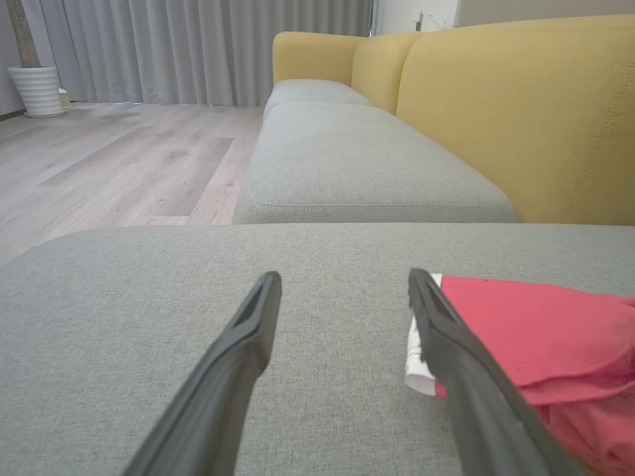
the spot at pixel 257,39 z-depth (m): 3.32
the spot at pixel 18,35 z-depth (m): 2.55
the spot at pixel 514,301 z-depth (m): 0.21
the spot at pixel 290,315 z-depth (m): 0.26
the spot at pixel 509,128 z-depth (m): 0.71
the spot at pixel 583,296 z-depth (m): 0.20
